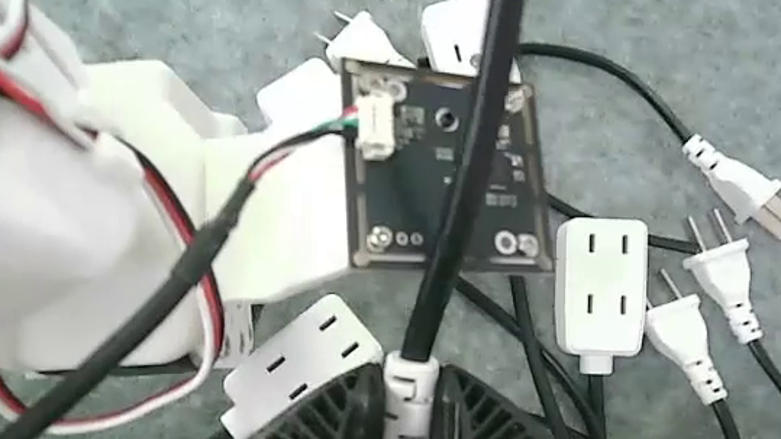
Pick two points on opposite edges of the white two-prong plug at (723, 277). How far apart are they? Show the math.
Actual size ≈ 2.0 cm
Edge pixels: (706, 291), (747, 260)
Size in the image = sqrt((747 - 706)^2 + (291 - 260)^2) = 51 px
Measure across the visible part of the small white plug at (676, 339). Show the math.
Actual size ≈ 1.8 cm
Edge pixels: (656, 346), (706, 331)
Size in the image = sqrt((706 - 656)^2 + (346 - 331)^2) = 52 px
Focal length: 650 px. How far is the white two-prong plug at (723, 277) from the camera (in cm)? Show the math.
Distance = focal length * actual size / size in the image = 650 * 2.0 / 51 = 25.5 cm
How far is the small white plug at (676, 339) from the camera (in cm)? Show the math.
Distance = focal length * actual size / size in the image = 650 * 1.8 / 52 = 22.5 cm
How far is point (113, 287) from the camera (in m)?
0.132
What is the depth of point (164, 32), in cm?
26.6
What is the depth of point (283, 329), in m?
0.224
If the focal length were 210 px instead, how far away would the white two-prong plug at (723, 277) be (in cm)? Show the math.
Distance = focal length * actual size / size in the image = 210 * 2.0 / 51 = 8.2 cm
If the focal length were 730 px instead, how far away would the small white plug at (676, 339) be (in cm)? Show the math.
Distance = focal length * actual size / size in the image = 730 * 1.8 / 52 = 25.3 cm
